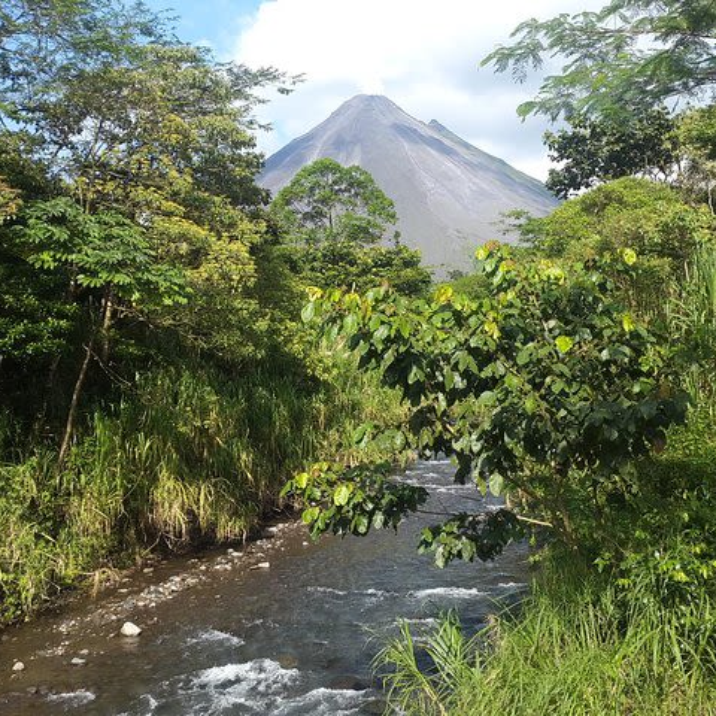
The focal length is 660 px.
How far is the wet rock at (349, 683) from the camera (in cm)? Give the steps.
Edges: (329, 681), (370, 684)
Actual size: about 30.3 cm
Apparent size = sqrt((370 - 329)^2 + (684 - 681)^2) = 41 px
Distance from the camera = focal length * actual size / apparent size = 660 * 30.3 / 41 = 487.8 cm
